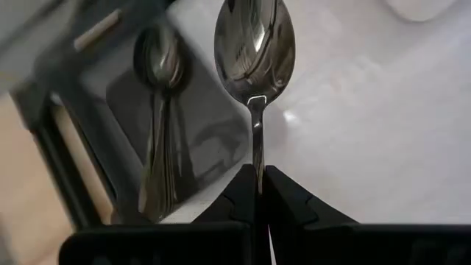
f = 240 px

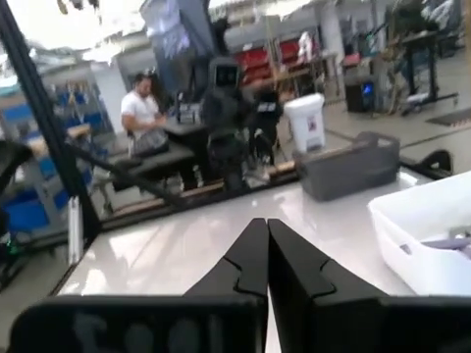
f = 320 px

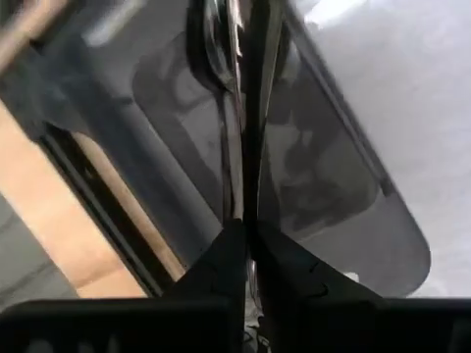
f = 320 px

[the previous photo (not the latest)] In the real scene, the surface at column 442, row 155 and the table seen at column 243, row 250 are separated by seventy-two centimetres, point to point.
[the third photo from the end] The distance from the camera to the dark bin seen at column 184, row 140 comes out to twenty-eight centimetres.
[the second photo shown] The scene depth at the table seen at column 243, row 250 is eight centimetres.
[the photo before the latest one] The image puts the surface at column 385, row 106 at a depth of four hundred twenty-nine centimetres.
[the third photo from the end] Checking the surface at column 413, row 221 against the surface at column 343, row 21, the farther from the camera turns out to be the surface at column 343, row 21.
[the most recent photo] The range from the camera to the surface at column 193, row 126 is twenty-four centimetres.
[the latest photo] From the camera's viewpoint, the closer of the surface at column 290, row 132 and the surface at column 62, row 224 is the surface at column 290, row 132.
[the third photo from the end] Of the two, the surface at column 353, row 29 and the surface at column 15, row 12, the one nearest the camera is the surface at column 353, row 29.
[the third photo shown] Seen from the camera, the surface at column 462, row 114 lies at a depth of nineteen centimetres.
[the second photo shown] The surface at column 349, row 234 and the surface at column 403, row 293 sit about sixteen centimetres from each other.
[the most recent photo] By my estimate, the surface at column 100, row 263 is thirty-one centimetres from the camera.
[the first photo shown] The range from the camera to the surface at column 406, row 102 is twenty-four centimetres.
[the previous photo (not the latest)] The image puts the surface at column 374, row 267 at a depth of forty-three centimetres.
